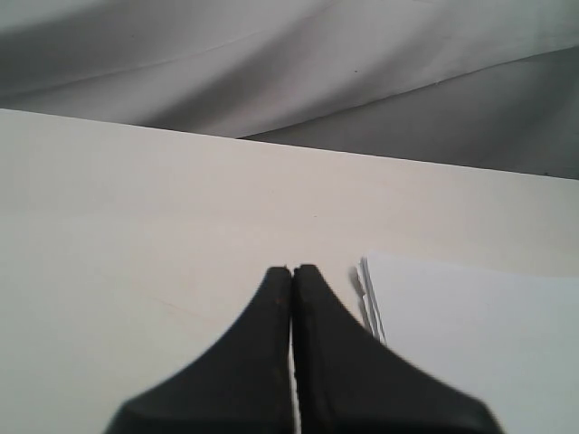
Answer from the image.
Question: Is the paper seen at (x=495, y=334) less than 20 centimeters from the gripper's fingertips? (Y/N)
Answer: N

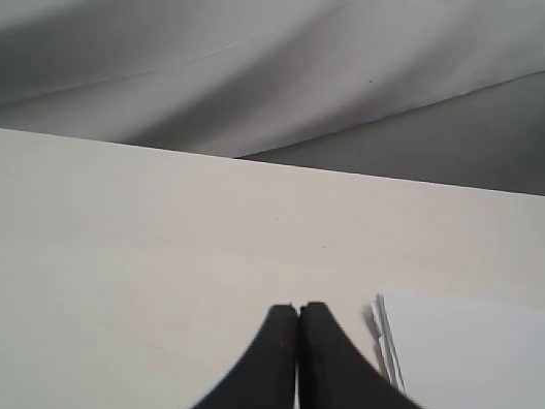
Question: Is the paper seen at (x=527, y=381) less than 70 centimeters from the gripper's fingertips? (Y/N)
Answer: Y

